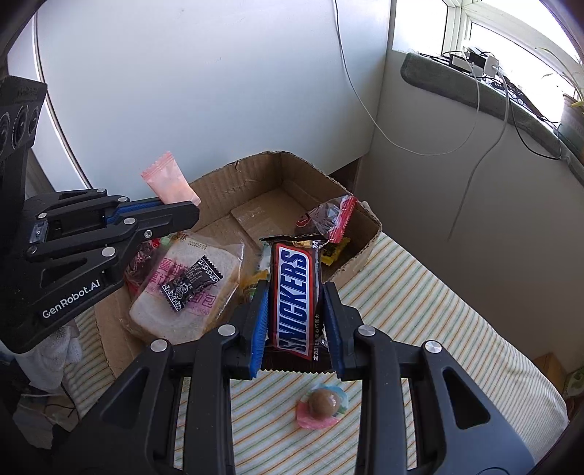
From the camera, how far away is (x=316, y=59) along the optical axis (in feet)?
0.956

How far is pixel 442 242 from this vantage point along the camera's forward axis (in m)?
0.515

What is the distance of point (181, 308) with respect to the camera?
0.510ft

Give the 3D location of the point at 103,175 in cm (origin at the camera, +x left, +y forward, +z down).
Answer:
(22.7, 19.2, -6.6)

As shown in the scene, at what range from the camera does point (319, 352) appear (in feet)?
0.317

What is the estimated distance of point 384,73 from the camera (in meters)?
0.413

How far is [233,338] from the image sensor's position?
7.4 cm

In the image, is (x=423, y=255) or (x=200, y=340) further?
(x=423, y=255)

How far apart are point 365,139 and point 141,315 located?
0.597 metres

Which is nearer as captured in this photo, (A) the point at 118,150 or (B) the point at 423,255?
(A) the point at 118,150

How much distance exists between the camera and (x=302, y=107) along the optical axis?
0.346m

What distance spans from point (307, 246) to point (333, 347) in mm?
54

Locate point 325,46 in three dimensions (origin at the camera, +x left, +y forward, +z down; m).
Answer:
(-0.054, 0.282, -0.307)

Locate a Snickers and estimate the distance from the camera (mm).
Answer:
(296, 296), 104 mm

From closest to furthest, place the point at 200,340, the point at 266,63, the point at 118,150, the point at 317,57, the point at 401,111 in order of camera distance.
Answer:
the point at 200,340
the point at 118,150
the point at 266,63
the point at 317,57
the point at 401,111

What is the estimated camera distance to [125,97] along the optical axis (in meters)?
0.160

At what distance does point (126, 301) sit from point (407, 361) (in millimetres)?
254

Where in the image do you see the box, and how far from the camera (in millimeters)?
[360,216], 201 millimeters

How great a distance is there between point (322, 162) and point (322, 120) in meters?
0.104

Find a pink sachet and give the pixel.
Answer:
(169, 180)
